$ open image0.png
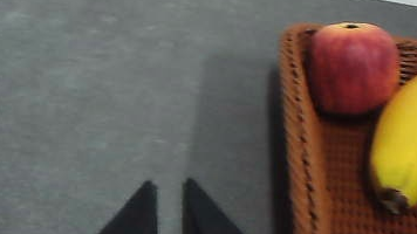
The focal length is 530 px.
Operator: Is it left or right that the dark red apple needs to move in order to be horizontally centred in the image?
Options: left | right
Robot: left
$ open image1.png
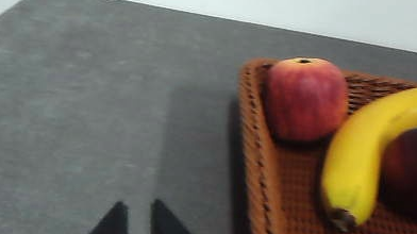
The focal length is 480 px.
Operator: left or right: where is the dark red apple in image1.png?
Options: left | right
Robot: right
